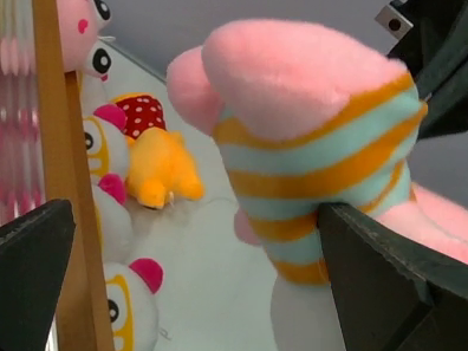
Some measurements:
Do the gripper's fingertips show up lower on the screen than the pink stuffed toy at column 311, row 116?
Yep.
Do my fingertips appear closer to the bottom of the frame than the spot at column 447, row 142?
Yep.
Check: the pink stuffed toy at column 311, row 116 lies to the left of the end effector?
Nope.
